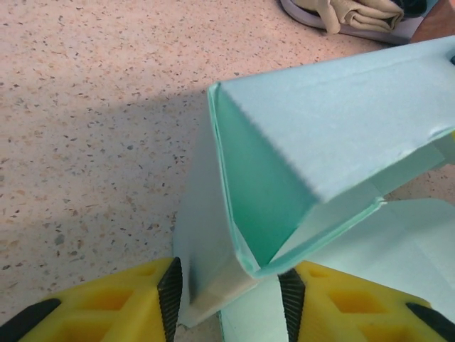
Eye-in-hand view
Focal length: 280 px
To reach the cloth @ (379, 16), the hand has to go right.
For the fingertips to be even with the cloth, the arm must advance 10.1 inches.
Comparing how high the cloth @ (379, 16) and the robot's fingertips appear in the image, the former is higher.
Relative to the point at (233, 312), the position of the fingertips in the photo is higher.
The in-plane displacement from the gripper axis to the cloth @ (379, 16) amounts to 5.9 inches to the right and 3.4 inches up.
